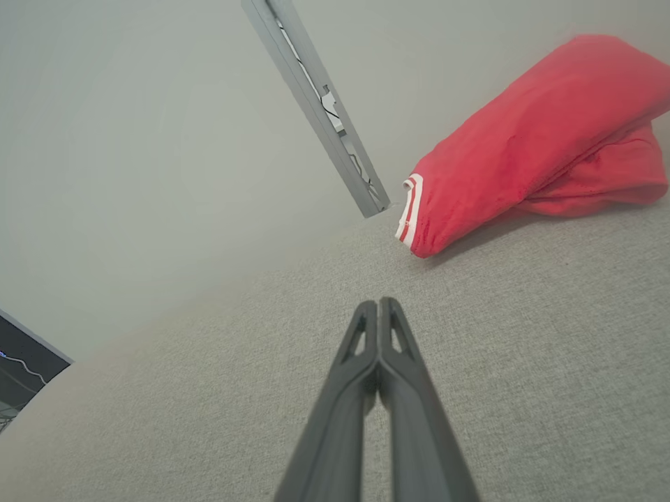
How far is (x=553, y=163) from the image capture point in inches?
8.62

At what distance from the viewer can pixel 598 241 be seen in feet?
0.64

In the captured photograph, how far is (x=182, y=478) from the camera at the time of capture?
0.24m

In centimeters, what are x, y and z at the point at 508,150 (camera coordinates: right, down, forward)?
(12.8, -7.5, 24.1)

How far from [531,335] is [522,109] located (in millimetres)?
175

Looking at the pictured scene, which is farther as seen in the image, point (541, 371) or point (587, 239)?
point (587, 239)

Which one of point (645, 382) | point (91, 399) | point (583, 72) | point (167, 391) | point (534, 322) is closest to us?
point (645, 382)

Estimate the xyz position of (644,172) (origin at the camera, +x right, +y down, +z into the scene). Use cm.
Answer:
(19.3, -4.9, 19.1)

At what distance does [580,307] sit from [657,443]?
7.2 centimetres

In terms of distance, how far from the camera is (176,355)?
0.40 metres

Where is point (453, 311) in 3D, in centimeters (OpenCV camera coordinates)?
(7.8, 4.0, 21.8)

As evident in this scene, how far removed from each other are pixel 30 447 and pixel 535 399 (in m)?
0.60

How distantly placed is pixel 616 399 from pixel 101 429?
0.45 metres

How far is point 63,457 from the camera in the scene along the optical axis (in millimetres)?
376

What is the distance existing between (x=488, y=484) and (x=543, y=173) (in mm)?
193

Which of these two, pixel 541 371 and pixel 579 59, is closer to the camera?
pixel 541 371

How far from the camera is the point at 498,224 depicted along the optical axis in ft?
0.83

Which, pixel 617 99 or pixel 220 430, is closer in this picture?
pixel 617 99

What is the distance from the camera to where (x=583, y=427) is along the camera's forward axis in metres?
0.13

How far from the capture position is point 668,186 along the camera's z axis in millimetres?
186

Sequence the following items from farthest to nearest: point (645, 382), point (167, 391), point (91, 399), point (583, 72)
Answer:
point (91, 399) → point (167, 391) → point (583, 72) → point (645, 382)

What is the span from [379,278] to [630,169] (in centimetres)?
19.2

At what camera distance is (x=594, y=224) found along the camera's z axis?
207 millimetres
